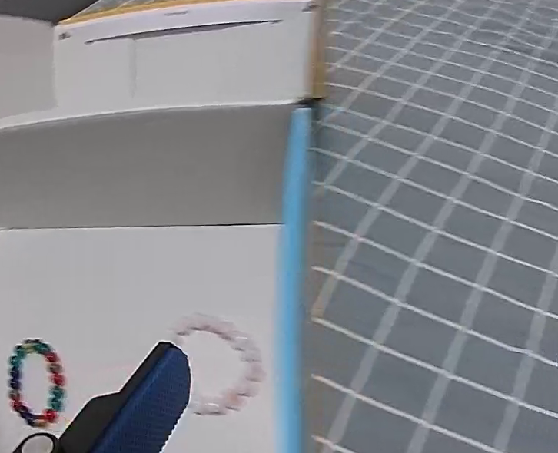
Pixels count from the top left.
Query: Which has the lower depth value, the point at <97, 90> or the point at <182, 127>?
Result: the point at <182, 127>
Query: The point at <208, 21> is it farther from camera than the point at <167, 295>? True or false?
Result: true
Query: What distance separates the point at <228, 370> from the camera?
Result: roughly 0.308 m
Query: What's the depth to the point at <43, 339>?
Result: roughly 0.341 m
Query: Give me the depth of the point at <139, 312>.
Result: roughly 0.344 m
